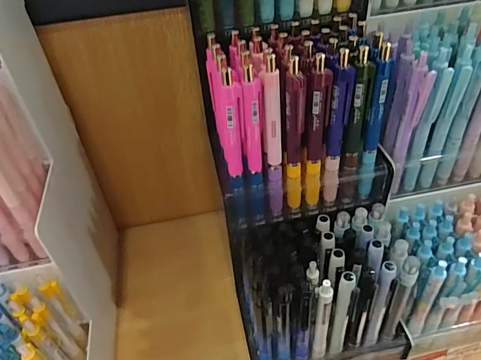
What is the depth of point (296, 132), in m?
0.30
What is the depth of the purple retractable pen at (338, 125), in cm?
30.5
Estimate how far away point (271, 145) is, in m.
0.30
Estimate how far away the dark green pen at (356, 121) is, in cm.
30.6
